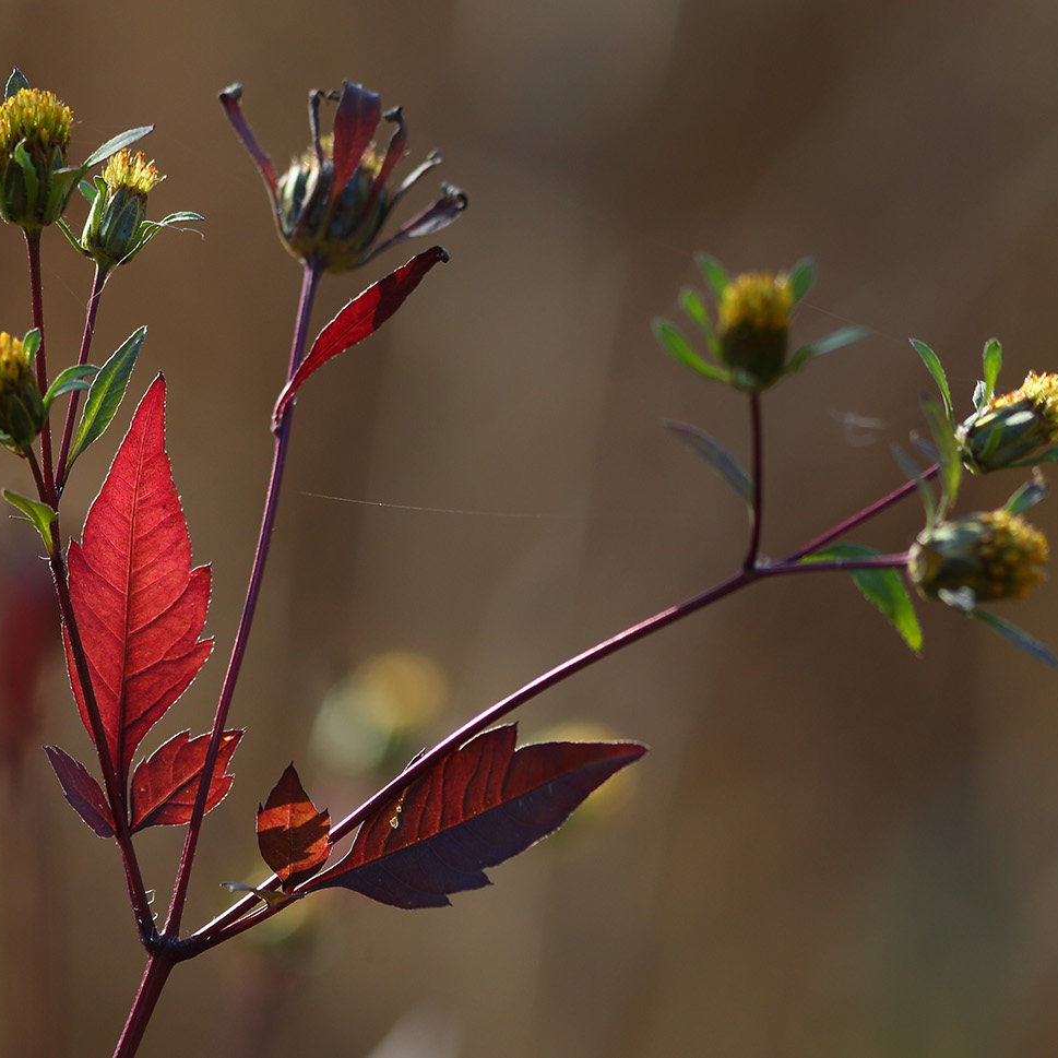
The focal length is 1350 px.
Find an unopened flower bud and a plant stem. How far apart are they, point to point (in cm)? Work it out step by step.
Unopened flower bud: pixel (32, 156), depth ≈ 11.7 cm
Plant stem: pixel (247, 599), depth ≈ 10.5 cm
Difference across the image ≈ 4.3 cm
Depth difference = 11.7 - 10.5 = 1.2 cm
Total distance = √(difference across the image² + depth difference²) = √(4.3² + 1.2²) = 4.5 cm
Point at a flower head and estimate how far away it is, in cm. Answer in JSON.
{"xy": [344, 181], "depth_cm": 12.2}
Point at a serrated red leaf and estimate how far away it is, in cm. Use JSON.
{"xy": [138, 590], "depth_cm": 11.6}
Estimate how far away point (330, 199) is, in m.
0.12
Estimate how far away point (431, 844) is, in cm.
11.1
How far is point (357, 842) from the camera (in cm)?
11.3
